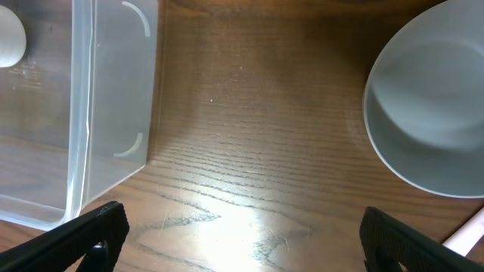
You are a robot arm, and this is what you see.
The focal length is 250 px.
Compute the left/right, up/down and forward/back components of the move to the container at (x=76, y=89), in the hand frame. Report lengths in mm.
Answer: left 141 mm, up 20 mm and forward 134 mm
